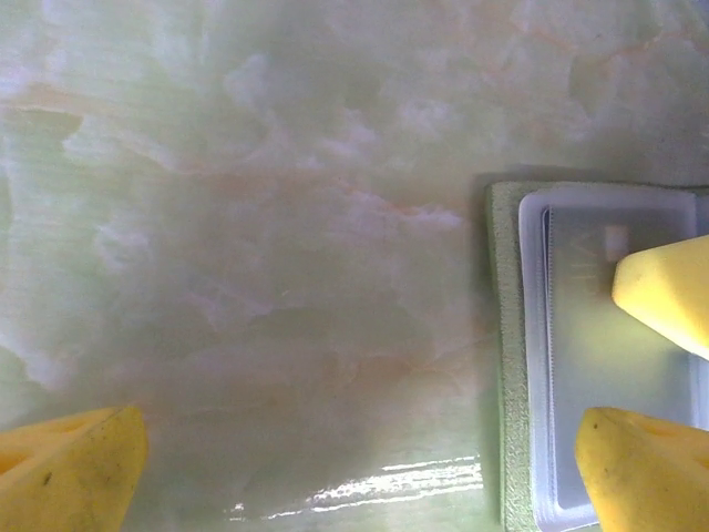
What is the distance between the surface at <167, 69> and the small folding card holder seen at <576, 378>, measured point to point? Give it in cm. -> 15.1 centimetres.
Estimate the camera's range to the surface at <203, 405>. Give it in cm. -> 10.9 centimetres.
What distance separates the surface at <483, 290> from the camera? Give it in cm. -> 13.3 centimetres.
